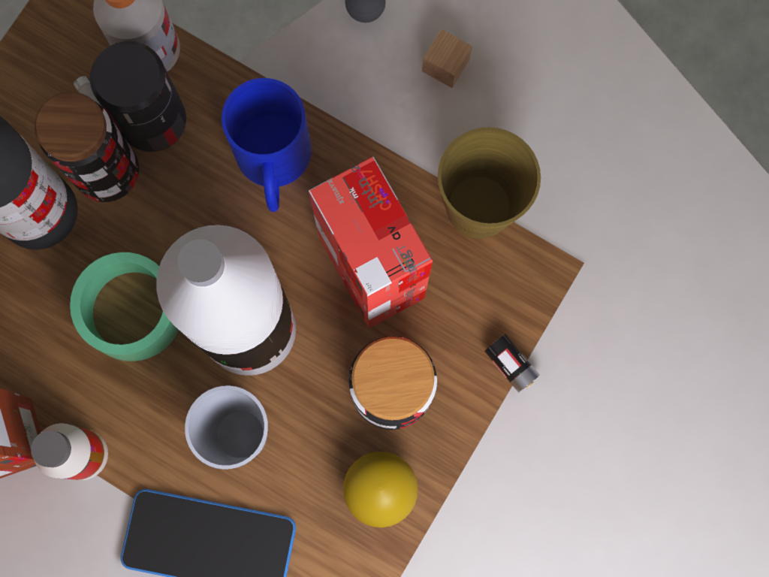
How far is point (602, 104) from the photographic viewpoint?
1.143 meters

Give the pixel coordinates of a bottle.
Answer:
(69,452)

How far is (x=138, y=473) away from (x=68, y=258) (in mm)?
216

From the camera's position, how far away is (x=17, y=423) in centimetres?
101.3

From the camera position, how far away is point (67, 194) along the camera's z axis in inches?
42.79

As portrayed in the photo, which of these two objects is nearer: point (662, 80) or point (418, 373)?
point (418, 373)

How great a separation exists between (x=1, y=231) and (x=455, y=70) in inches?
17.50

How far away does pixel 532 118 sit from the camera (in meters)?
1.140

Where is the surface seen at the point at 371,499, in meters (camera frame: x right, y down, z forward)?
(-0.011, 0.182, 1.007)

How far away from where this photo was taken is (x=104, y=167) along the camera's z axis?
1.025m

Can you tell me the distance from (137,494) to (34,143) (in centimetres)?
35.4

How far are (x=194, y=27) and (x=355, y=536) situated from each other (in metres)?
1.209

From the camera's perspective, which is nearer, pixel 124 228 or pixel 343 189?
pixel 343 189

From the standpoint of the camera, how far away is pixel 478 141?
3.434 ft

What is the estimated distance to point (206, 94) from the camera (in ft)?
3.743

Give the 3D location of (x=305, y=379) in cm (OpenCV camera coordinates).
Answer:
(-7.4, 8.5, 109.0)

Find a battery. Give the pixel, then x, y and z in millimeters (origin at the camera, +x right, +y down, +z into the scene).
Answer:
(512, 363), at (117, 68, 1068)

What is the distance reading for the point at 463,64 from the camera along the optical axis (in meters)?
1.132

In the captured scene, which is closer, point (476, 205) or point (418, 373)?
point (418, 373)
